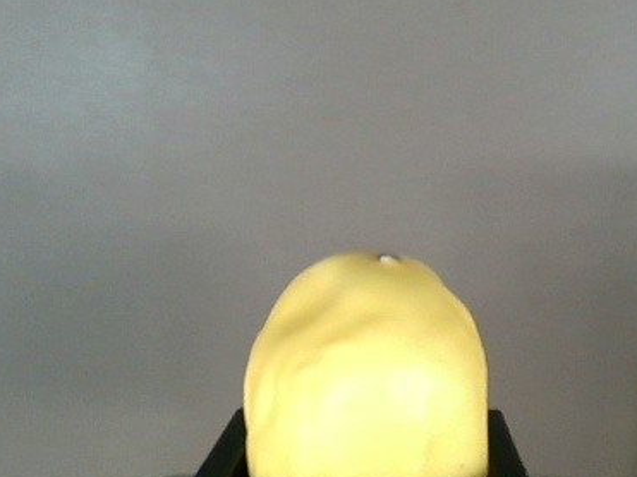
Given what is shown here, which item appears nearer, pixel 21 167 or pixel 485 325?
pixel 485 325

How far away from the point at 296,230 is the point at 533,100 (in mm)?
140

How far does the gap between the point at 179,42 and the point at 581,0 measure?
0.205m

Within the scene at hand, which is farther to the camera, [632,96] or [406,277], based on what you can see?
[632,96]

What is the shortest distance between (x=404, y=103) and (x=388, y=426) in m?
0.240

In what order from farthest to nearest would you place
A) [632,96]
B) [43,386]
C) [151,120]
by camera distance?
1. [43,386]
2. [151,120]
3. [632,96]

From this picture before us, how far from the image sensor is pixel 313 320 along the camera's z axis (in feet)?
0.436

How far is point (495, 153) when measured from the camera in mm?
334

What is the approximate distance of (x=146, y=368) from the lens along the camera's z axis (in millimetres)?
377

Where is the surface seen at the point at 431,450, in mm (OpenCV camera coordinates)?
(21, 39, 122)

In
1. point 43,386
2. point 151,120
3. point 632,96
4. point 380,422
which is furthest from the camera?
point 43,386

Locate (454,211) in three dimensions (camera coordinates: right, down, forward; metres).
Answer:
(0.071, -0.014, 0.341)

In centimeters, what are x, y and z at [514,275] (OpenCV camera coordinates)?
(10.3, 2.0, 34.1)

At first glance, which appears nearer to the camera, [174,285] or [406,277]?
[406,277]

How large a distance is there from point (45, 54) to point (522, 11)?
0.803 ft

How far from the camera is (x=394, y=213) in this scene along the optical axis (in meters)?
0.345

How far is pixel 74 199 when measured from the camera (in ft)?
1.211

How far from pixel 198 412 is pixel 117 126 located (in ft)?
0.521

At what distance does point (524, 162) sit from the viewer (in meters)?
0.332

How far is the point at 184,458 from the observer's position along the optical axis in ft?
1.254

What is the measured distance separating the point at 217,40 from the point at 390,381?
0.871 ft

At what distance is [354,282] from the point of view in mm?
136

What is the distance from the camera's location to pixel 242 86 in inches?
13.66
